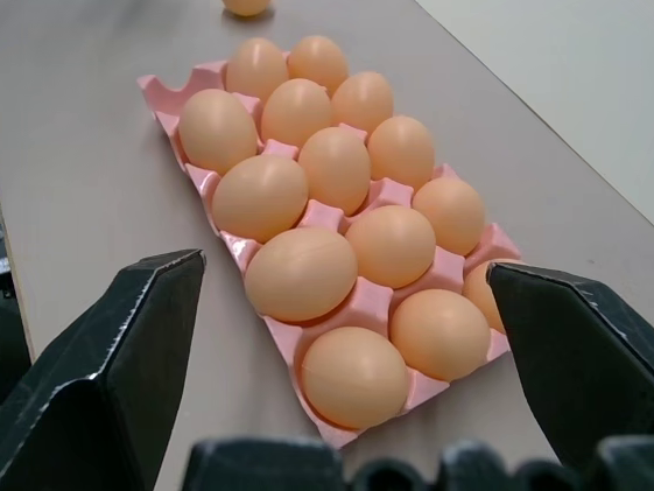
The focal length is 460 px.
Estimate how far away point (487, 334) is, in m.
0.19
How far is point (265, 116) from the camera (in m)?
0.26
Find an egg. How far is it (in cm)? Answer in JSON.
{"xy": [353, 371], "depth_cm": 17.1}
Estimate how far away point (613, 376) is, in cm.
6.4
